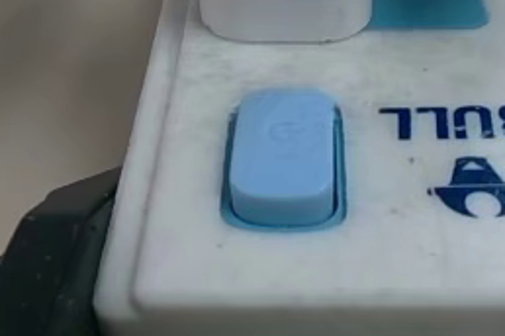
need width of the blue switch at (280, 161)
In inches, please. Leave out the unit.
0.5
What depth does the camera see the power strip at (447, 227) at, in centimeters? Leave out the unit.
7.6
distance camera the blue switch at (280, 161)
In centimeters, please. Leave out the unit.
7.9
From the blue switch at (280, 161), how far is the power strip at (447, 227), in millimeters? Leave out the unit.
18
